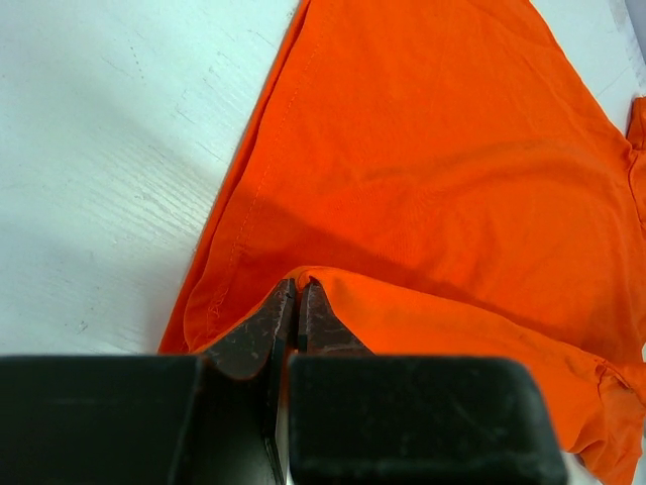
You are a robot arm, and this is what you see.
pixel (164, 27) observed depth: 17.2 centimetres.
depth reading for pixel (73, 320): 16.4 centimetres.
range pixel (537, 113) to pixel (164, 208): 31.4 centimetres.
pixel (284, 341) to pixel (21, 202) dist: 12.6 centimetres.
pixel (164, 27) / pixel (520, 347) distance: 34.7 centimetres.
